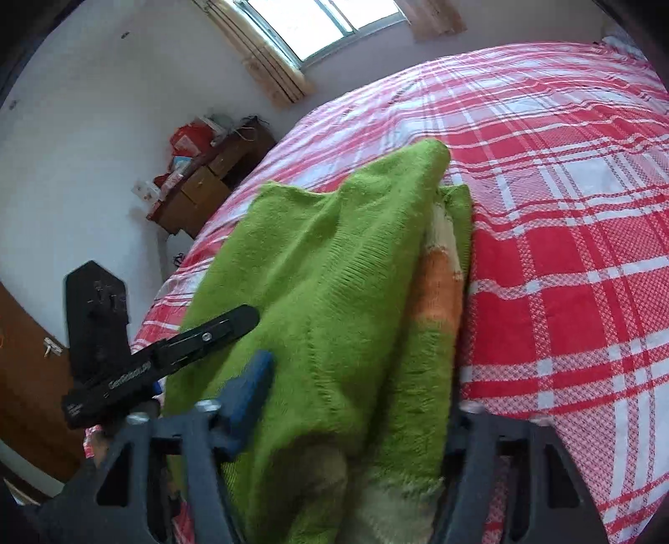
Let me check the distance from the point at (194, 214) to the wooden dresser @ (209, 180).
259 millimeters
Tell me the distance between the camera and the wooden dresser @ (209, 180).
1481 millimeters
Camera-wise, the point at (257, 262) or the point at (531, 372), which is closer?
The point at (531, 372)
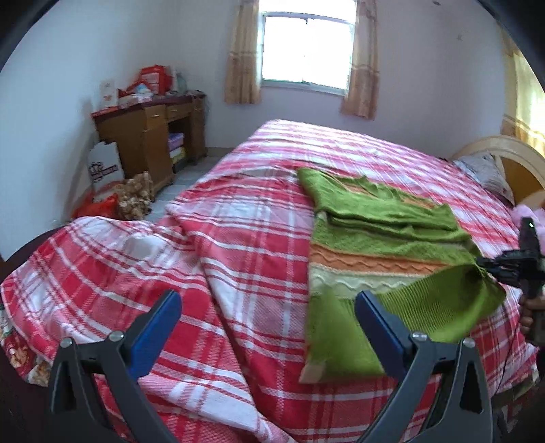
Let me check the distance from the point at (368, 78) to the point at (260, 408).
2396 millimeters
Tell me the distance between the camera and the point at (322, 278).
224 millimeters
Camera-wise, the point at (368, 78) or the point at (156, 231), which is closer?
The point at (156, 231)
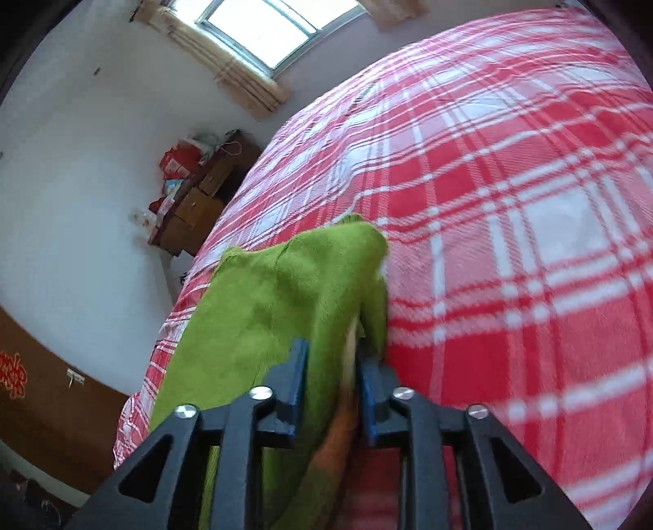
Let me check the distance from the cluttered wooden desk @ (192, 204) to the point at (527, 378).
1811 millimeters
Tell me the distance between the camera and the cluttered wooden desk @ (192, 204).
1473 millimeters
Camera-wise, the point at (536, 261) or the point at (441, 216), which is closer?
The point at (536, 261)
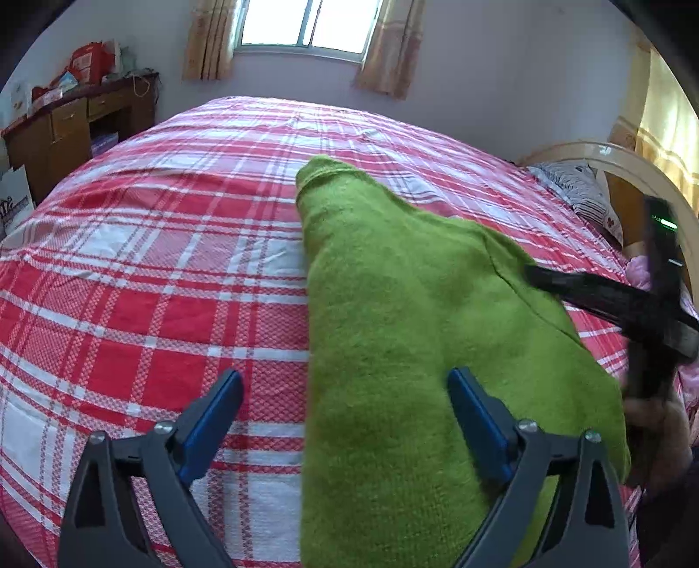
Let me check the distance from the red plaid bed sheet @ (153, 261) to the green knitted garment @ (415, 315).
168 millimeters
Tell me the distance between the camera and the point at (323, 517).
64 millimeters
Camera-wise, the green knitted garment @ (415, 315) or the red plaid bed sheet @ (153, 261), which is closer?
The green knitted garment
